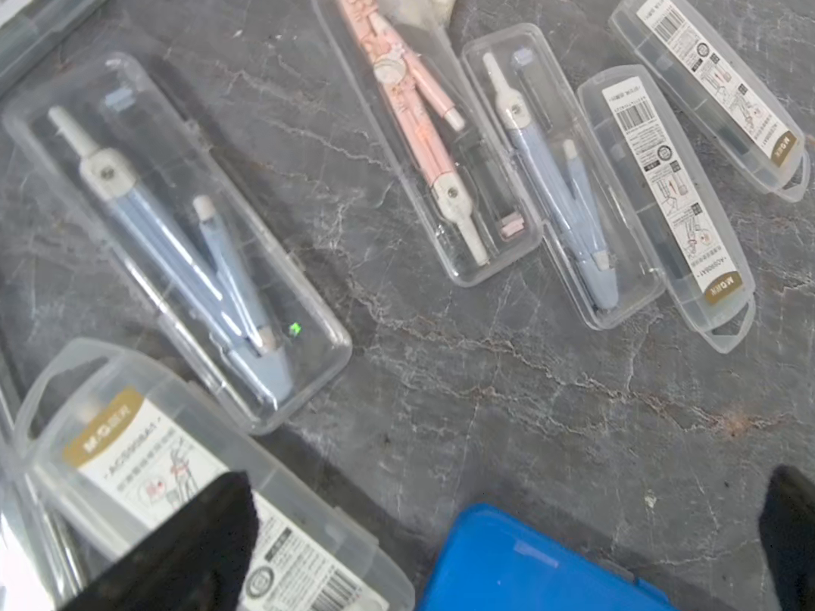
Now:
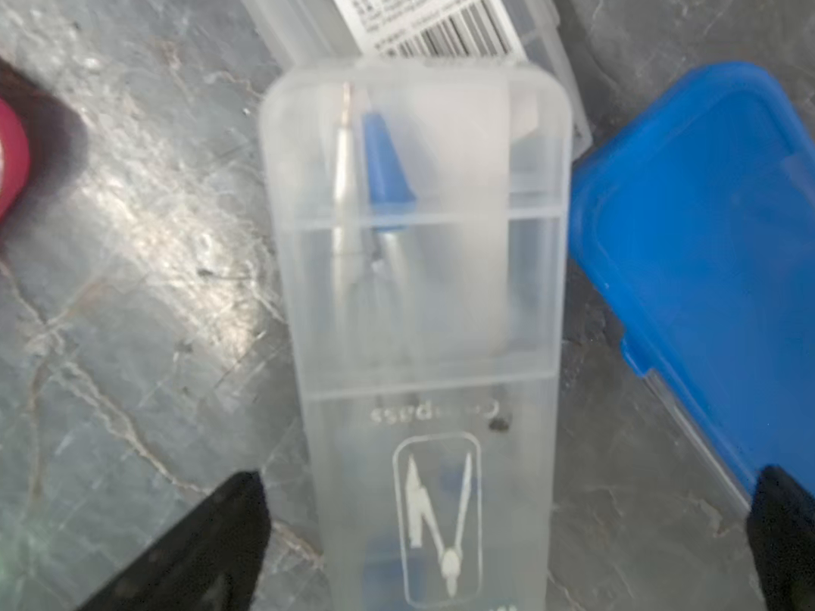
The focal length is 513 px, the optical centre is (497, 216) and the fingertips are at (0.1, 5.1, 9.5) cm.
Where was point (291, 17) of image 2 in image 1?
out of view
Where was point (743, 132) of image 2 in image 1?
[493, 539]
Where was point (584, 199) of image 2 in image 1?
out of view
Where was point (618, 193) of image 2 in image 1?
out of view
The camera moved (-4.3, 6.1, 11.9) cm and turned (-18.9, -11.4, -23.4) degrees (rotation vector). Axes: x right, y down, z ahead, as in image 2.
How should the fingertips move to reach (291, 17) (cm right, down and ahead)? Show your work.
In image 1: out of view, so can't triangulate
Depth ≈ 8.9 cm
Right of the camera ≈ -3.6 cm
Down from the camera ≈ -3.2 cm
From the fingertips = (right, down, depth) - fingertips = (-3.6, -3.2, 8.9) - (0.1, 5.1, 9.5) = (-3.7, -8.3, -0.6) cm
Would closing now pinch that exact spot? no
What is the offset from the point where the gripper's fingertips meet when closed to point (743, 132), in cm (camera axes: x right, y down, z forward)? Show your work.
In image 1: (493, 539)
Lens distortion: small
Corrected for the turn = (493, 539) rotated by (18.9, 11.4, 23.4) degrees = (508, 336)
Shift in x = 508 - 743 = -235 px
Pixels from centre = 508 - 497 = 11 px
Depth = (focal length * move right - pixels from centre * move ahead) / shift = (513 * (-4.3) - 11 * 11.9) / (-235) = (-2205.9 - 130.9) / (-235) = -2336.8 / (-235) = 9.9 cm
Right of the camera = (x - centre x) * depth / focal length = (743 - 497) * 9.9 / 513 = 4.7 cm
Down from the camera = (y - centre y) * depth / focal length = (132 - 216) * 9.9 / 513 = -1.6 cm
From the fingertips = (right, down, depth) - fingertips = (4.7, -1.6, 9.9) - (0.1, 5.1, 9.5) = (4.6, -6.7, 0.4) cm
Would closing now pinch that exact spot? no
